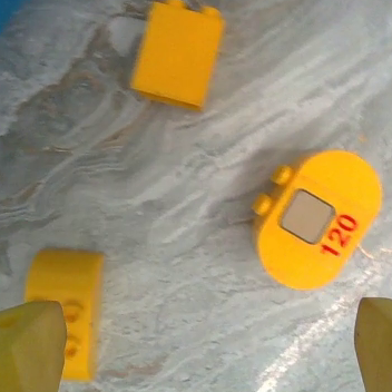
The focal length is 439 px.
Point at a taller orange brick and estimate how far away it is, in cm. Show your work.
Pixel: (178, 53)
Edges: (165, 102), (190, 8)
Span in the image = √((190 - 165)² + (102 - 8)²) = 97 px
Actual span ≈ 4.1 cm
Depth = focal length × actual span / span in the image = 439 × 4.1 / 97 = 18.6 cm
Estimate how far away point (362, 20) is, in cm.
21.4
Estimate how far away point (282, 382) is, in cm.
21.7
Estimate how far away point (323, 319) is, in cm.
21.6
